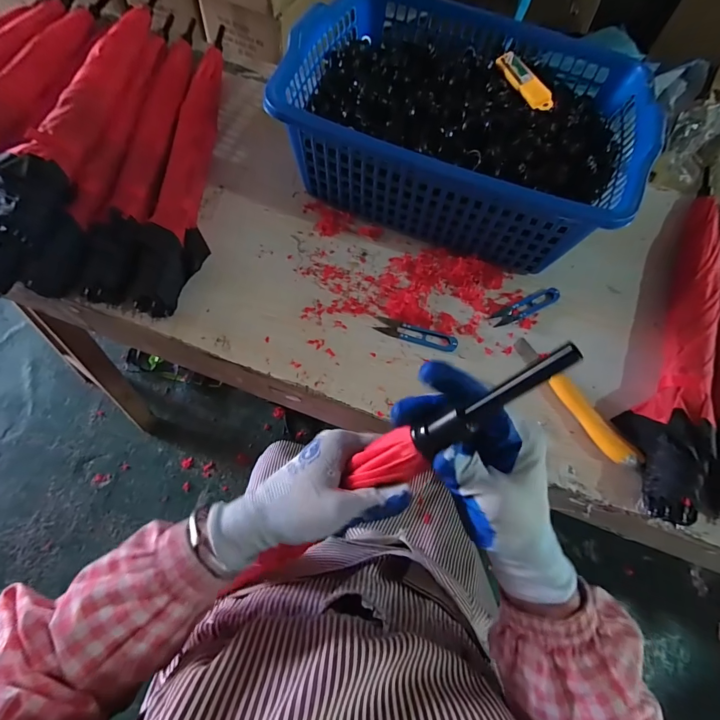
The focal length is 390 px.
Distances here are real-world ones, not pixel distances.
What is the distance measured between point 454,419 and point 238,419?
107.4 cm

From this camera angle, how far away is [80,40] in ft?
2.177

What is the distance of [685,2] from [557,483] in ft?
5.972

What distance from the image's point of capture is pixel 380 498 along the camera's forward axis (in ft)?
0.877

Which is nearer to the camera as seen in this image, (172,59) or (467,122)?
(467,122)

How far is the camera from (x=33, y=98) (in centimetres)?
59.5

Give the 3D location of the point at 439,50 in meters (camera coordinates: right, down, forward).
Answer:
(0.119, -0.458, 0.578)

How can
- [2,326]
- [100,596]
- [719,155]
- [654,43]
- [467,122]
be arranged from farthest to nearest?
[654,43] > [2,326] > [719,155] > [467,122] > [100,596]

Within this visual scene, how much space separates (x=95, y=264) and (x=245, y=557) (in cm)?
43.5

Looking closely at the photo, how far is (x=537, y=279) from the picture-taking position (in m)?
0.590

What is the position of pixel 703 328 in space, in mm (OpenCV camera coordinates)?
(461, -43, 523)

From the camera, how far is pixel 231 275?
55.8cm

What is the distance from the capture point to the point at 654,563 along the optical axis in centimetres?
113.3

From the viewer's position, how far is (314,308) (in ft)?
1.786

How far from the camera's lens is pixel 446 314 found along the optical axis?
0.555m

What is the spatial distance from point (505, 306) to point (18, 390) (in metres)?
1.399

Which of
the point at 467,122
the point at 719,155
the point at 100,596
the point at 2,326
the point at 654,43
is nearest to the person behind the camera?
the point at 100,596

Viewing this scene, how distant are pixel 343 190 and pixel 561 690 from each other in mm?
580

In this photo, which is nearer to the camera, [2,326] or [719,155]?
[719,155]

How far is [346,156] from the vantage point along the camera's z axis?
501 millimetres

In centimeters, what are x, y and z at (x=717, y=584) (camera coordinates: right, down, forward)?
(98.1, 61.7, 106.9)

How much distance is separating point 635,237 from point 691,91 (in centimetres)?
119.3
